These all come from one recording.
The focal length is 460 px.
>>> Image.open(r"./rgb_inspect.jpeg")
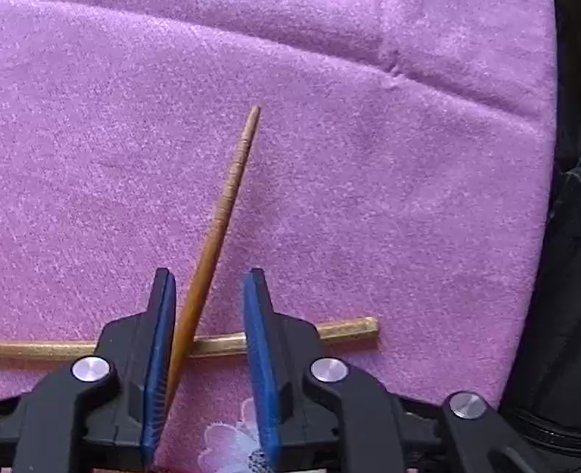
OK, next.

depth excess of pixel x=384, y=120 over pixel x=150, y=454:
8.8 cm
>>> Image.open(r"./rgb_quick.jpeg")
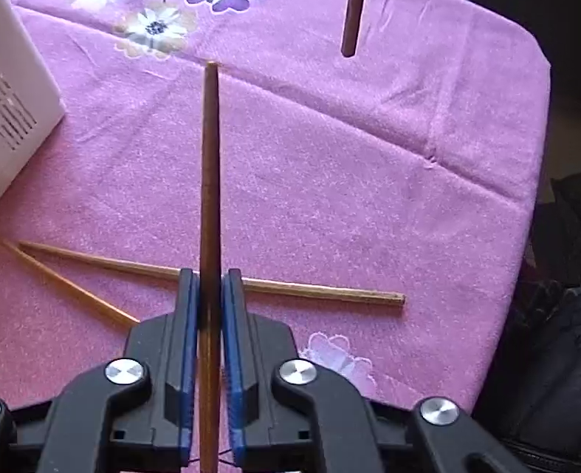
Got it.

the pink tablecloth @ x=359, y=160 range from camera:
27.3 cm
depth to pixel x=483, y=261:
25.5 cm
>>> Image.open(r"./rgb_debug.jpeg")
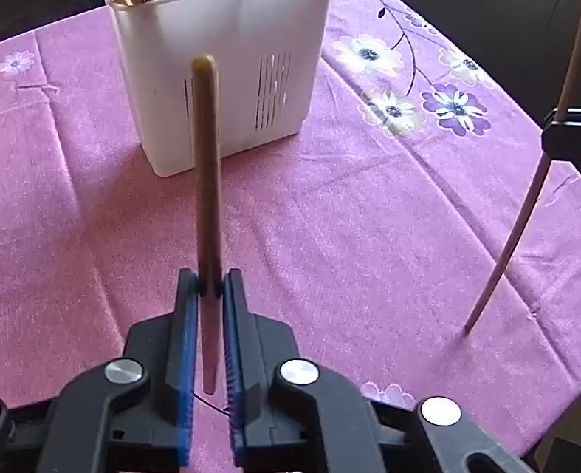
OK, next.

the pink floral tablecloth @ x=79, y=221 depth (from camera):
31.1 cm
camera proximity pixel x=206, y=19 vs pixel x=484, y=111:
Pixel x=206, y=19
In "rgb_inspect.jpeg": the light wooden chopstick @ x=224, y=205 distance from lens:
15.0 cm
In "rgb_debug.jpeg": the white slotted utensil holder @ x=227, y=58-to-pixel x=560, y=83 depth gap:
44.6 cm
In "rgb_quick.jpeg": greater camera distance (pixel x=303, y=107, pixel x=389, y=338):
Pixel x=303, y=107
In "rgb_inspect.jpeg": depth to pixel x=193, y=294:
14.9 cm
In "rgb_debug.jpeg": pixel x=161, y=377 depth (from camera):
7.7 cm
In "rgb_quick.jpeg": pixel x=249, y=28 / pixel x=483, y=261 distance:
22.6 cm
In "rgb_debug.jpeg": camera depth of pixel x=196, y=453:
24.5 cm
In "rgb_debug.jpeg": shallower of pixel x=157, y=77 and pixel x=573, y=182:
Pixel x=157, y=77
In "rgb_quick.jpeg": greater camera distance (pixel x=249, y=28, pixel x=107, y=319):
Pixel x=249, y=28
